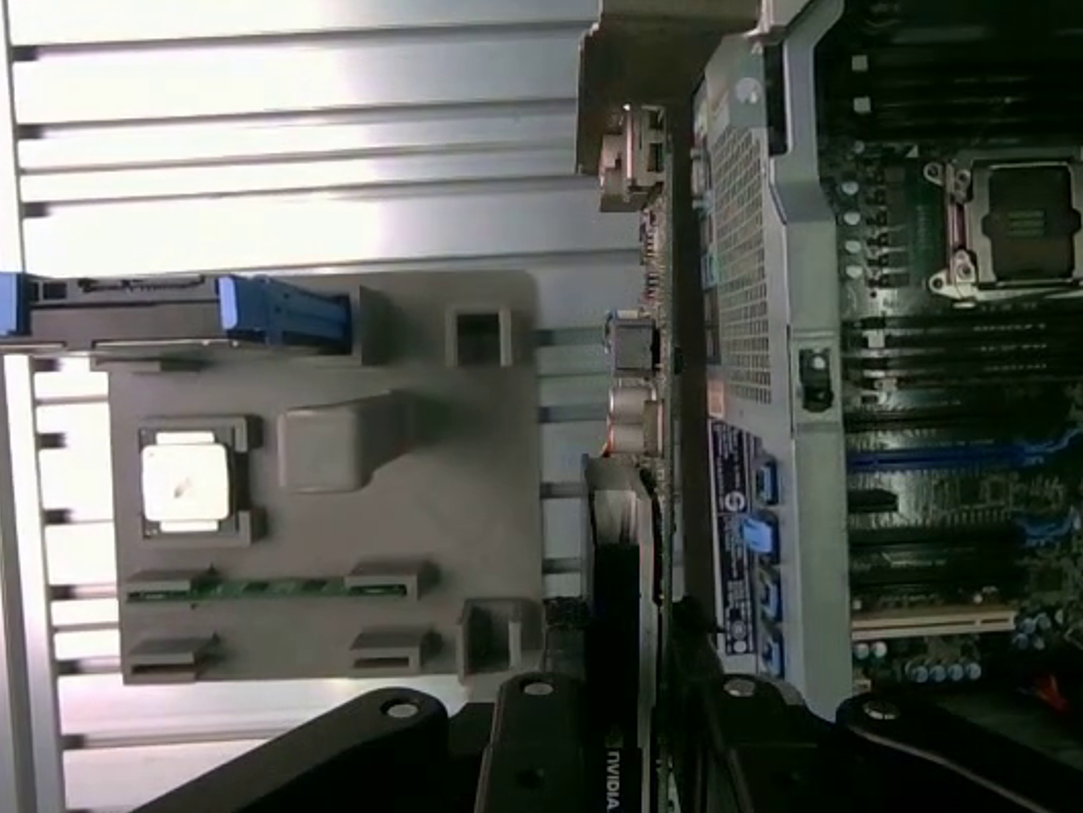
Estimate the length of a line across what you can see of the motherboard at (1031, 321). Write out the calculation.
Physical size ≈ 31.0 cm
Edge pixels: (1031, 43), (1031, 660)
Apparent size = 660 - 43 = 617 px
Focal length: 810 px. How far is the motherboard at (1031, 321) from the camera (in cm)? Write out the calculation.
Distance from the camera = focal length * physical size / apparent size = 810 * 31.0 / 617 = 40.7 cm
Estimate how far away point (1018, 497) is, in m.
0.407
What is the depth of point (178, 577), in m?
0.393
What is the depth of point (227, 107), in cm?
41.5
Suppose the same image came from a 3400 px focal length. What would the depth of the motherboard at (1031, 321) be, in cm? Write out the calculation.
Distance from the camera = focal length * physical size / apparent size = 3400 * 31.0 / 617 = 170.8 cm
